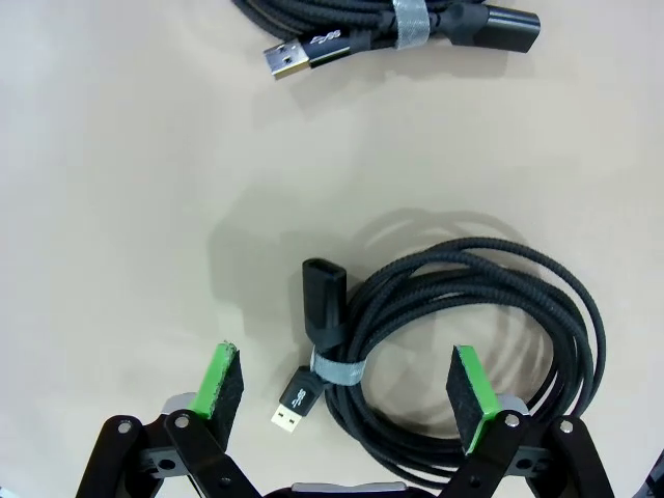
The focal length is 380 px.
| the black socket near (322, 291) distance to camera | 13.3 cm |
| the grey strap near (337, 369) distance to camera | 14.7 cm |
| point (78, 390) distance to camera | 18.9 cm |
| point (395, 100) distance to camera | 12.8 cm |
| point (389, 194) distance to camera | 14.0 cm |
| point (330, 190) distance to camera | 14.1 cm |
